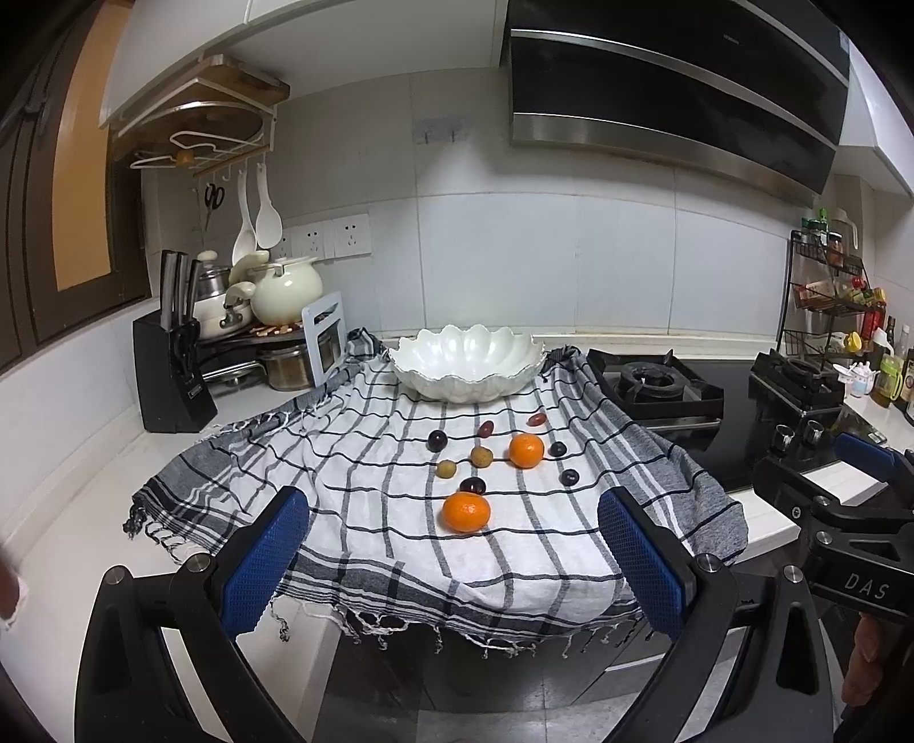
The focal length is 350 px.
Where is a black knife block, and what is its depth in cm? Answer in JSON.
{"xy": [176, 400], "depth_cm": 48.9}
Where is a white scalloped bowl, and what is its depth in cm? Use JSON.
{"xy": [477, 364], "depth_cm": 71.6}
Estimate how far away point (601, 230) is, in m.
0.659
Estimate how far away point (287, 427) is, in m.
0.534
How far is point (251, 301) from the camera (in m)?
0.615
